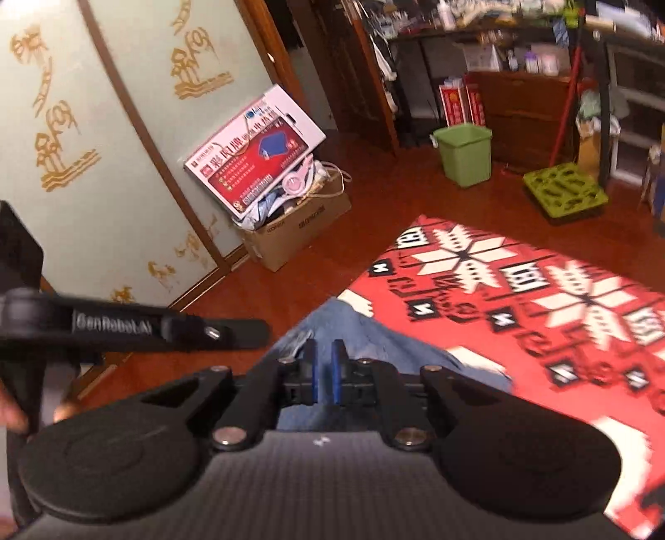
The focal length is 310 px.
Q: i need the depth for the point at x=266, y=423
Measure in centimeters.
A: 6.3 cm.
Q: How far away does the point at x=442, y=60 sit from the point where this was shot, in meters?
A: The depth is 1.454 m.
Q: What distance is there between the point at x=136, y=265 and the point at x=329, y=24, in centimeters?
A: I get 181.1 cm.
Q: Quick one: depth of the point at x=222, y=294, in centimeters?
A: Roughly 129.0 cm.
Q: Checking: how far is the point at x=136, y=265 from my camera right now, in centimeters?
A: 111.7 cm or so.
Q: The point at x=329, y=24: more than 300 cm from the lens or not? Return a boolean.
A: false
